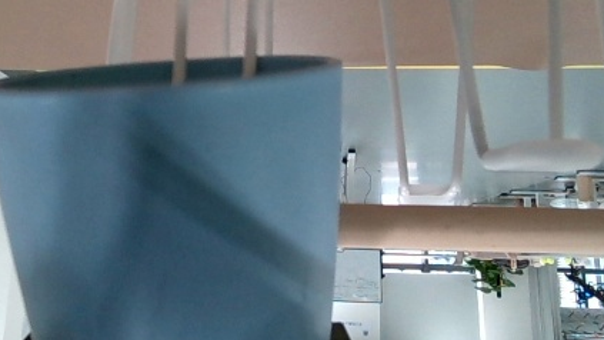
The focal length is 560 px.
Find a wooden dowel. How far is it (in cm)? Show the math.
Location: (509, 233)
Endpoints: (508, 253), (510, 207)
Apparent size = √((510 − 508)² + (253 − 207)²) = 46 px
Physical size ≈ 1.3 cm
Depth = focal length × physical size / apparent size = 560 × 1.3 / 46 = 15.8 cm
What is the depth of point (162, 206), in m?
0.086
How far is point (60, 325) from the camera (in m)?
0.098
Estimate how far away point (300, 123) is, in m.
0.092
